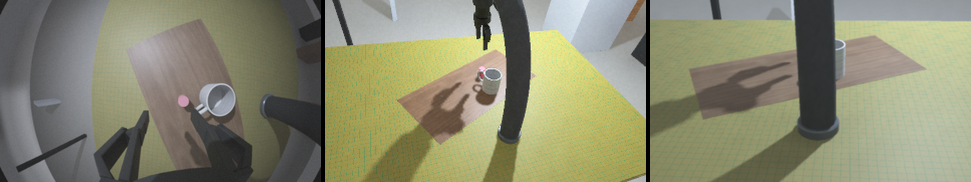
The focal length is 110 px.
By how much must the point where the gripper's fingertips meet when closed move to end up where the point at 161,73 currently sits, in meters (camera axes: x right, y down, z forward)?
(-0.011, -0.091, 0.167)

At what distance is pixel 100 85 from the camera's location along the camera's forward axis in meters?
0.375

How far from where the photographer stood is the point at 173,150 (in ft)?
1.121

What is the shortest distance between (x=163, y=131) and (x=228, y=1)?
1.847 ft

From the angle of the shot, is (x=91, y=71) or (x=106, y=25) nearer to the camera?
(x=106, y=25)

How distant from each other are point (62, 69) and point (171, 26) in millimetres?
1929

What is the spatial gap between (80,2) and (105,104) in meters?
2.321

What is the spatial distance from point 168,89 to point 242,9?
45.6 centimetres

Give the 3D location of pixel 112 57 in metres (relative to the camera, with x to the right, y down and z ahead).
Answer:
(-0.175, -0.120, 0.362)

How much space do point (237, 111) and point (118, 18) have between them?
55.8 cm

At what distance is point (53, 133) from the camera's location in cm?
146.1

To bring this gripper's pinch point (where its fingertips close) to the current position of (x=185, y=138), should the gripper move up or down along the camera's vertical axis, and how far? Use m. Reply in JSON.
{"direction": "down", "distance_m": 0.118}

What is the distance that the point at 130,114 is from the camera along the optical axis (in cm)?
36.0

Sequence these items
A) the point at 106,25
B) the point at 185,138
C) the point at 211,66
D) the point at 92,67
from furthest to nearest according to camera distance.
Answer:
the point at 92,67 → the point at 106,25 → the point at 185,138 → the point at 211,66

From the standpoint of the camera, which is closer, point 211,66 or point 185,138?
point 211,66

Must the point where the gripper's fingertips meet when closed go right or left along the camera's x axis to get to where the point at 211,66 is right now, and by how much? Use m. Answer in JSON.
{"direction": "right", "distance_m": 0.144}

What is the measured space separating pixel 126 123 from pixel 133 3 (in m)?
0.465

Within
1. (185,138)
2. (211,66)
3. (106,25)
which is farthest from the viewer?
(106,25)

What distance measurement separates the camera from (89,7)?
1172 mm

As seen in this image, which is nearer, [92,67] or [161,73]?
[161,73]

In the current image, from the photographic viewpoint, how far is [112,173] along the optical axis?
1.296 ft

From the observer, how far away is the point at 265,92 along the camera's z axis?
279 mm

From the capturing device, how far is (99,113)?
0.381 metres

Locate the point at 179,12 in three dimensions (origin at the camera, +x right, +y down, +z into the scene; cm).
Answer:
(6.7, -27.7, 31.7)

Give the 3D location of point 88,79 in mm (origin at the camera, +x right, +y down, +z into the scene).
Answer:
(-921, -142, 1189)

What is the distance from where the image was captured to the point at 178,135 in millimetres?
336

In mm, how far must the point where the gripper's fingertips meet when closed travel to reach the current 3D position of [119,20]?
408
